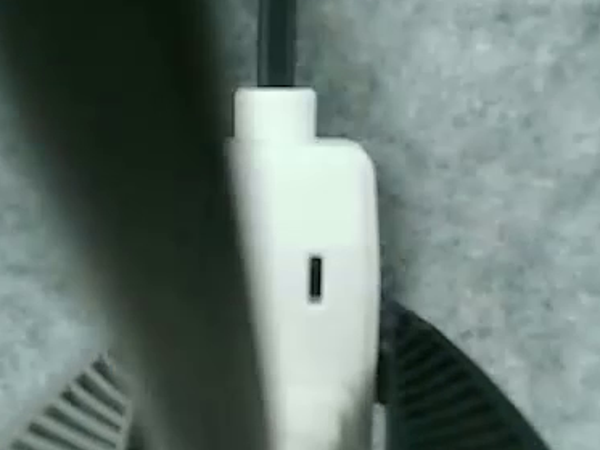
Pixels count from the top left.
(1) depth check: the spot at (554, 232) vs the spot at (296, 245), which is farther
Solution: the spot at (554, 232)
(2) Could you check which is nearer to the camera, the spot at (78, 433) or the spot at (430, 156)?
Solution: the spot at (78, 433)
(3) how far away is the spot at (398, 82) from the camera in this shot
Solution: about 4.4in
